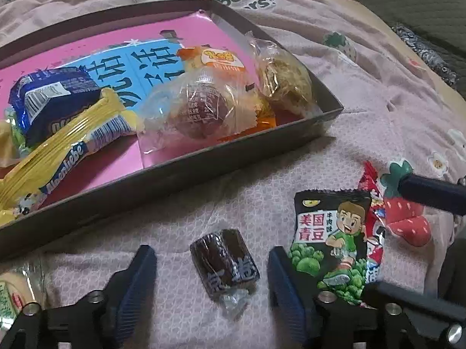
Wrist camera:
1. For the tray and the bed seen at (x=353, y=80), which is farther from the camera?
bed
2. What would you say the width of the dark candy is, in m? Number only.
0.027
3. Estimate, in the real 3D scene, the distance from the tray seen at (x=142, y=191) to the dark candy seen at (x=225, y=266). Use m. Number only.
0.055
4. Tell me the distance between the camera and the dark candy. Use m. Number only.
0.106
